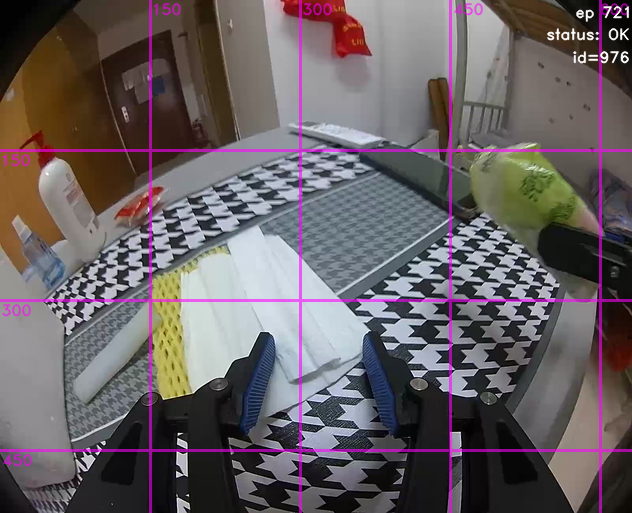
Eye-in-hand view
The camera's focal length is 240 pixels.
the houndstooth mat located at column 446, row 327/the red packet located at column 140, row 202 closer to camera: The houndstooth mat
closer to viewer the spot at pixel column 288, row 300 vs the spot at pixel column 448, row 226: The spot at pixel column 288, row 300
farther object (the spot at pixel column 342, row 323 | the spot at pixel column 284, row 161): The spot at pixel column 284, row 161
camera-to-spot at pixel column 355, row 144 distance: 302 millimetres
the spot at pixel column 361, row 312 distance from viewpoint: 147 millimetres
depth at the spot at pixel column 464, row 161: 1006 millimetres
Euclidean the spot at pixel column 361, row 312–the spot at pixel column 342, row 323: 16 millimetres
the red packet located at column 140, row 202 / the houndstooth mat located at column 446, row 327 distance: 349 millimetres
